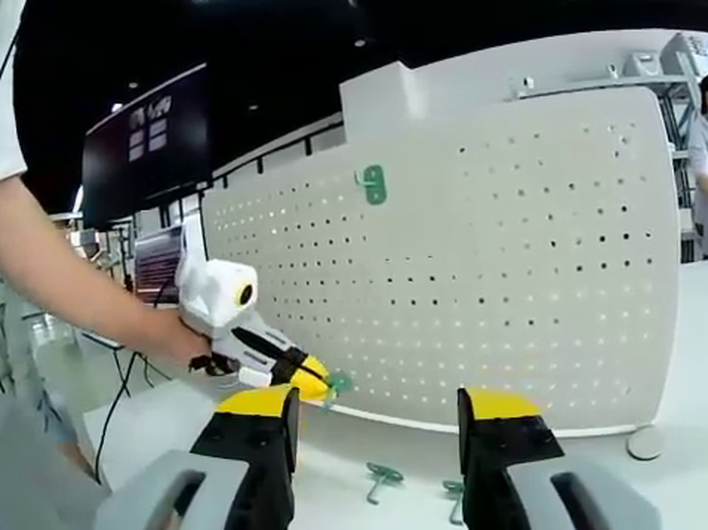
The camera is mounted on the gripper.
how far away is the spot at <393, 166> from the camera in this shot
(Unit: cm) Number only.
32.8
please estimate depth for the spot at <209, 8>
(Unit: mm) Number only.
1586
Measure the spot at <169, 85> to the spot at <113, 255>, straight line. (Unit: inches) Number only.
174.0
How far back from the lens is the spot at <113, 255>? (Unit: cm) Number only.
373.4
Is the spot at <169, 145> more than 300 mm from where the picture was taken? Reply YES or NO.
YES
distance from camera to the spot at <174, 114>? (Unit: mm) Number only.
662
